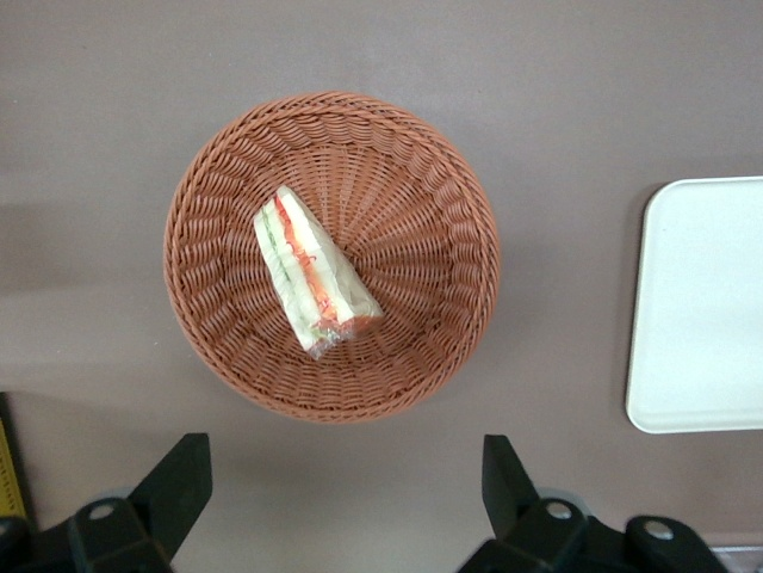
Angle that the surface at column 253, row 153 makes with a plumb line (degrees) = 27
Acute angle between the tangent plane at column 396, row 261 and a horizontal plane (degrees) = 4
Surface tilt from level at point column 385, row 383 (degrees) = 60
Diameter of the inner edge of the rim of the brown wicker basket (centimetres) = 27.2
